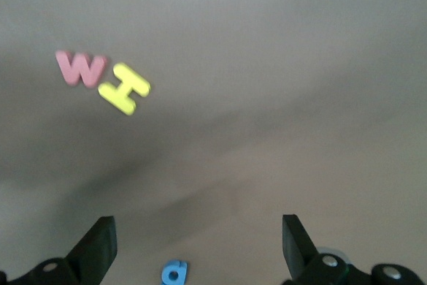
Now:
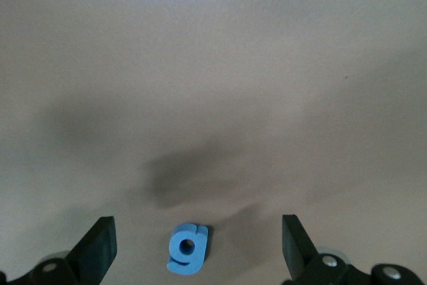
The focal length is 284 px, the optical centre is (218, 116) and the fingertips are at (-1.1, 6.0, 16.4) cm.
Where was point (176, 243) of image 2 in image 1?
[166, 273]
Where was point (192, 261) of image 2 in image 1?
out of view
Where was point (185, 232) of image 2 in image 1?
[172, 266]
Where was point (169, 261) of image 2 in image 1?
out of view
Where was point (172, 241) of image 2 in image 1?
[163, 272]
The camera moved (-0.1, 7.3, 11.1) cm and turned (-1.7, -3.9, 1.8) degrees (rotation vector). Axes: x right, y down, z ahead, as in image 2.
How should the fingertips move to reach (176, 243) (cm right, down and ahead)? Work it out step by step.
Same point in image 1: (166, 273)
Lens distortion: small, but the point shifts too little to triangulate reliably
Depth ≈ 17.5 cm
Right of the camera = (x − centre x) × depth ÷ focal length = (176 − 218) × 17.5 ÷ 284 = -2.6 cm
Down from the camera = (y − centre y) × depth ÷ focal length = (243 − 116) × 17.5 ÷ 284 = 7.8 cm
Offset = (right, down, depth) − fingertips = (-2.6, 7.8, 17.5) − (-1.1, 6.0, 16.4) = (-1.5, 1.8, 1.1) cm
Between the fingers? no
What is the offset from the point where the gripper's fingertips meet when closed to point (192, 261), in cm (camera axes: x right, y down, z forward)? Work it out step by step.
Same point in image 1: out of view, so can't triangulate
Depth ≈ 17.7 cm
Right of the camera = (x − centre x) × depth ÷ focal length = (192 − 218) × 17.7 ÷ 284 = -1.6 cm
Down from the camera = (y − centre y) × depth ÷ focal length = (261 − 116) × 17.7 ÷ 284 = 9.0 cm
Offset = (right, down, depth) − fingertips = (-1.6, 9.0, 17.7) − (-1.1, 6.0, 16.4) = (-0.5, 3.0, 1.3) cm
Between the fingers? no
